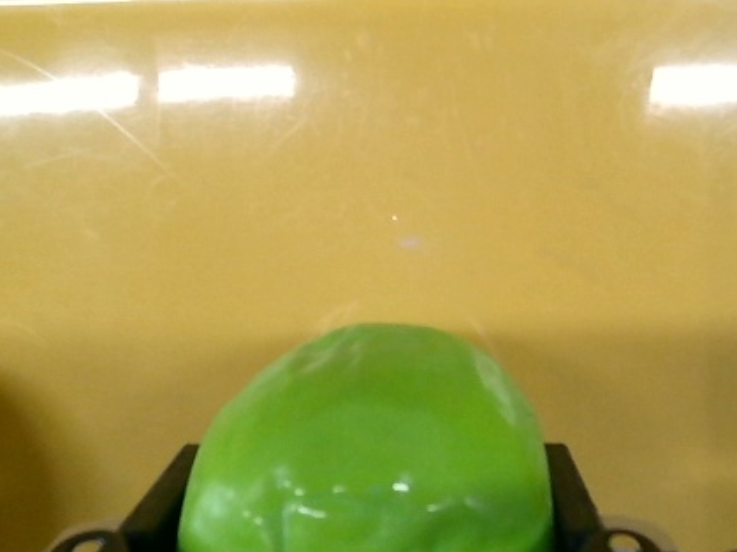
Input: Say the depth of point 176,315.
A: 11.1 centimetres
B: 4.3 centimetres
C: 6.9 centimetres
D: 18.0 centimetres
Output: D
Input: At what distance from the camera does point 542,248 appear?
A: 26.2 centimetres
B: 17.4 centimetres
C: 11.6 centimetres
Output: B
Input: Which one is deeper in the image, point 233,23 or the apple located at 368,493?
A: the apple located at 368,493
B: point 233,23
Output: B
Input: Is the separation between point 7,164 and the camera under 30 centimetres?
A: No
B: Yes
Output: B
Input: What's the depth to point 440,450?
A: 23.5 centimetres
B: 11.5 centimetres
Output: B
